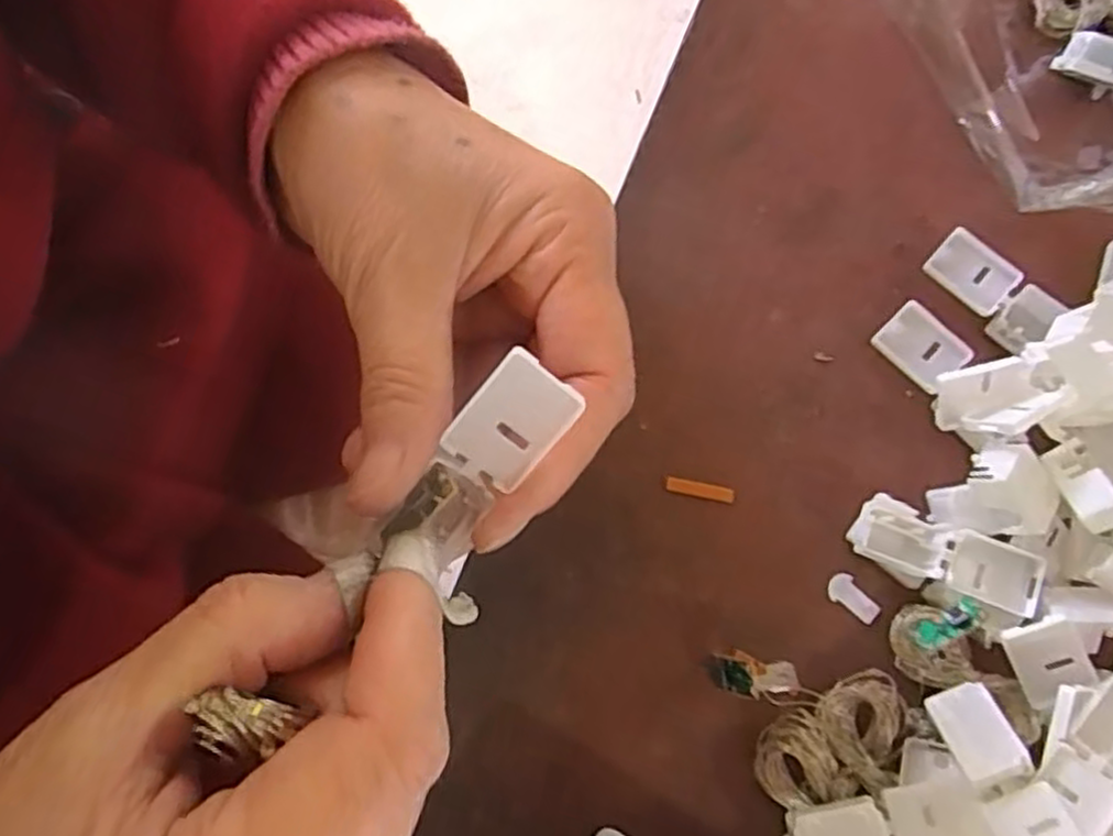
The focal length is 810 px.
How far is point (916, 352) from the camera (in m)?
0.265
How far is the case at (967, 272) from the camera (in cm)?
27.4
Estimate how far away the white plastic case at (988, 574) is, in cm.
25.0
